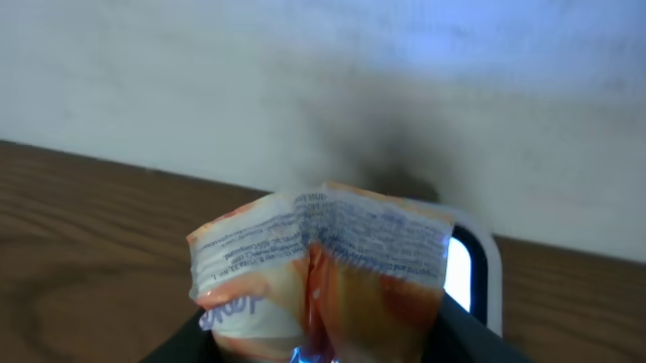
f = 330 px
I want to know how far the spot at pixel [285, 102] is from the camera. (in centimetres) I'd estimate 17.0 centimetres.
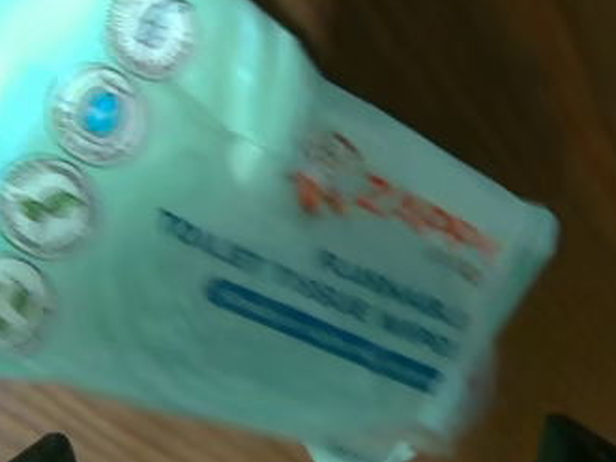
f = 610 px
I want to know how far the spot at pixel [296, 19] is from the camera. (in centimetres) I'd estimate 12.4 centimetres.
